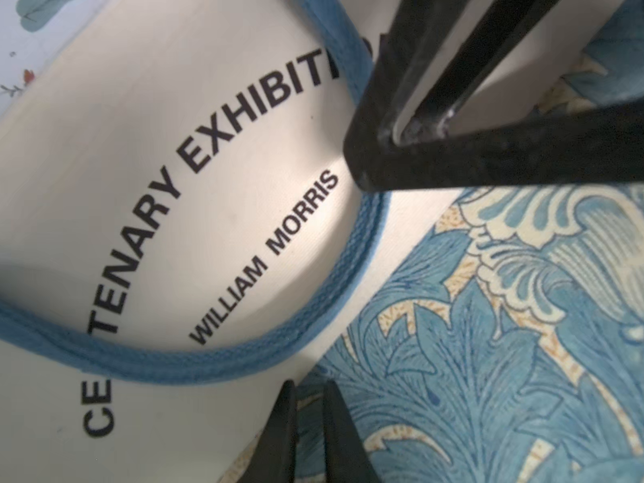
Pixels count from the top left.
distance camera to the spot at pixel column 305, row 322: 9.6 centimeters
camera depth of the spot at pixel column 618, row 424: 8.3 centimeters
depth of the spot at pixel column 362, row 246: 9.8 centimeters
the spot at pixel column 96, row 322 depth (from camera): 9.9 centimeters
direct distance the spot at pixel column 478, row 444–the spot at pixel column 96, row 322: 13.9 centimeters
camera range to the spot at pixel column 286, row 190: 9.8 centimeters
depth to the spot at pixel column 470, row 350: 9.2 centimeters
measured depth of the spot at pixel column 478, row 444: 8.8 centimeters
